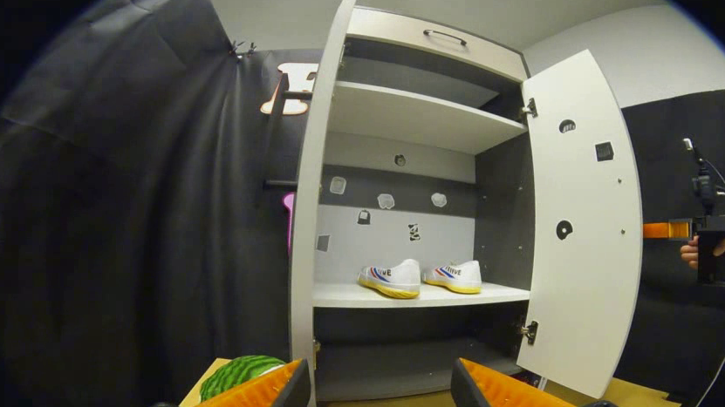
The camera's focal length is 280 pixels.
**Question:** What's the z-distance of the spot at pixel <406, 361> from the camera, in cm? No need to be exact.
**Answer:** 57 centimeters

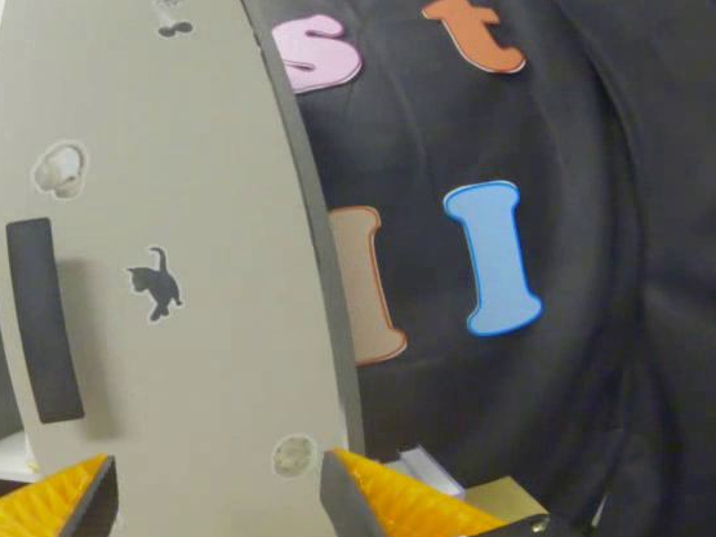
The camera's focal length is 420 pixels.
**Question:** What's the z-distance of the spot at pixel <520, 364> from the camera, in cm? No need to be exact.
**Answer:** 80 centimeters

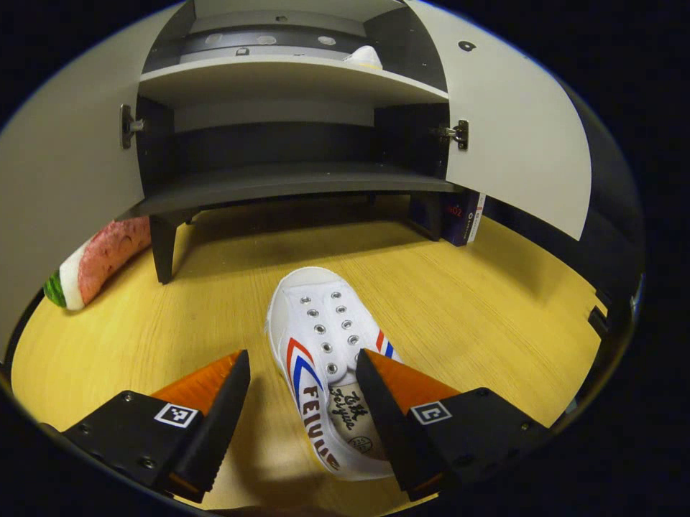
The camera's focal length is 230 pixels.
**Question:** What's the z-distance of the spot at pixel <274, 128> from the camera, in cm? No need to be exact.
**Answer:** 39 centimeters

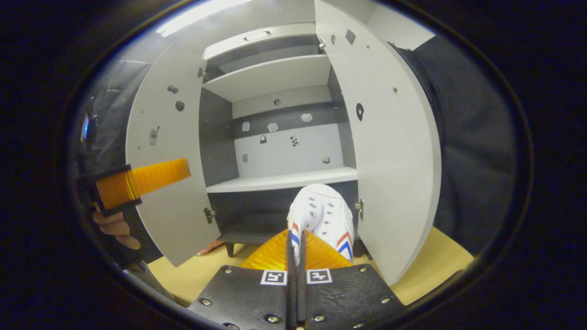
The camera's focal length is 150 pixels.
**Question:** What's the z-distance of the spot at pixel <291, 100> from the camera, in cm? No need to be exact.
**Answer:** 63 centimeters

